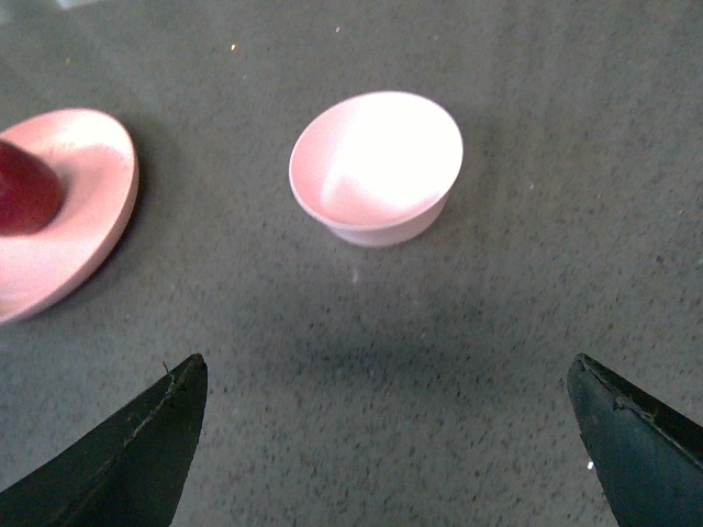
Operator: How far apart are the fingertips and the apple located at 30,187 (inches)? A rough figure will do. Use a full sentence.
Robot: The gap from the gripper tips to the apple located at 30,187 is around 15 in.
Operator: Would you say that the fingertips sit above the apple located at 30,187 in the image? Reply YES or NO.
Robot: NO.
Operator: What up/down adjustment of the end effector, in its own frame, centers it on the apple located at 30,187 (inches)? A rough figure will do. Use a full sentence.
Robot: The up/down move of the end effector in its own frame that lines it up with the apple located at 30,187 is 2 in down.
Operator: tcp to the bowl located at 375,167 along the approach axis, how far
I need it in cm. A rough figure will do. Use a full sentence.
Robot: The axial distance from the jaws to the bowl located at 375,167 is 27 cm.
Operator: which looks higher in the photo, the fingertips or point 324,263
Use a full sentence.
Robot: Point 324,263 is higher in the photo.
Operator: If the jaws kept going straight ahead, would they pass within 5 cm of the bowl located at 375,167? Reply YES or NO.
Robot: YES
